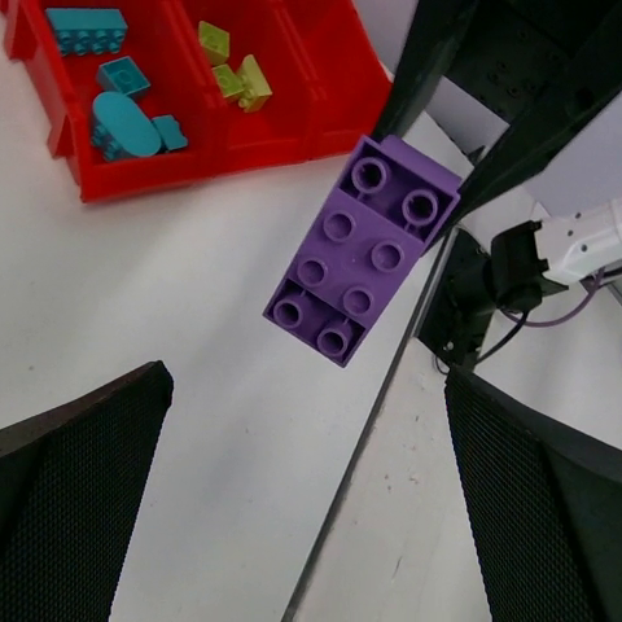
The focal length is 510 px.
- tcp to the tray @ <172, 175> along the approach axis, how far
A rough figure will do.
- 0.29 m.
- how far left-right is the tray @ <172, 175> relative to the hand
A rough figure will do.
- Left by 0.13 m.
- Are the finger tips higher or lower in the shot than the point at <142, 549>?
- Higher.
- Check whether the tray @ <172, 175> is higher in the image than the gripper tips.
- Yes.
